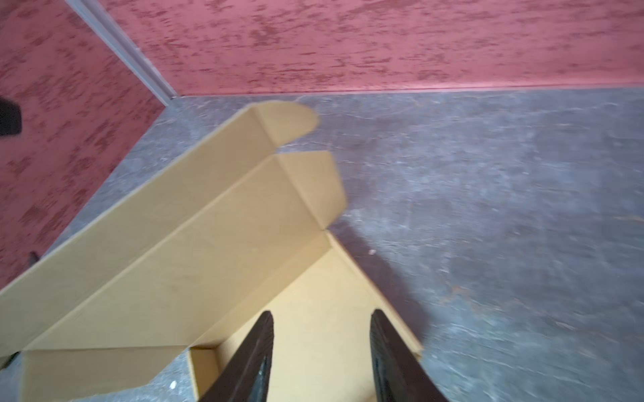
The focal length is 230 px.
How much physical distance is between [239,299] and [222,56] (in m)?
0.51

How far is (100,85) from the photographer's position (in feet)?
1.87

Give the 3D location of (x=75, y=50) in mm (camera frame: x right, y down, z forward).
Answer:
(-564, -315, 524)

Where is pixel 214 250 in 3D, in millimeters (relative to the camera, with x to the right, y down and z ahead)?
(-79, 40, 172)

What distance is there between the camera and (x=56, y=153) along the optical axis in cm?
51.9

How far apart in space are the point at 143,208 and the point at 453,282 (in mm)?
281

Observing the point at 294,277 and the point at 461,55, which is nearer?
the point at 294,277

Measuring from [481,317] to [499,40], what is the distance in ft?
1.14

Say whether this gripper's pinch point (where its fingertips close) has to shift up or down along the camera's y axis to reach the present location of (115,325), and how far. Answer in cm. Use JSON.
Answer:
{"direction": "down", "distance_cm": 3.9}

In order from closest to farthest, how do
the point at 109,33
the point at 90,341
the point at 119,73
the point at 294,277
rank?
1. the point at 90,341
2. the point at 294,277
3. the point at 109,33
4. the point at 119,73

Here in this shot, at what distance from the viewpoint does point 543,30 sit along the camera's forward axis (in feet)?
0.97

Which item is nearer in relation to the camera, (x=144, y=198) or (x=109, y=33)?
(x=144, y=198)

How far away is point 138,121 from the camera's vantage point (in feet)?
2.15

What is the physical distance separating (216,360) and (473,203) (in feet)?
1.17

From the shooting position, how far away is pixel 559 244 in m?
0.23

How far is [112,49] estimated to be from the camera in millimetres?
581

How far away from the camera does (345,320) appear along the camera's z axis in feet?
0.83

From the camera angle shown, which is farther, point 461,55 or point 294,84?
point 294,84

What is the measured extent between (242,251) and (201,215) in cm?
5.7

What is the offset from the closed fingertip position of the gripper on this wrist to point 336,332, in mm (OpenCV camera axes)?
(22, 93, 157)

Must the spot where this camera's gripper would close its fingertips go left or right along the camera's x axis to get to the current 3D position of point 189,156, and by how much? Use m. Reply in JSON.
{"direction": "left", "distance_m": 0.067}

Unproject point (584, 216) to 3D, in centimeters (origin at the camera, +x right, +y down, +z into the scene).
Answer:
(28.0, 2.1, 23.8)

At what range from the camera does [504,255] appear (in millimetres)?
242

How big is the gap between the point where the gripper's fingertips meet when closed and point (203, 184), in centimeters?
9.6

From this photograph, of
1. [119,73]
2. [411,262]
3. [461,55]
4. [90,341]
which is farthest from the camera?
[119,73]

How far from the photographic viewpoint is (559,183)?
0.26 metres

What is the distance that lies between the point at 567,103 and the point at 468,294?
0.29 metres
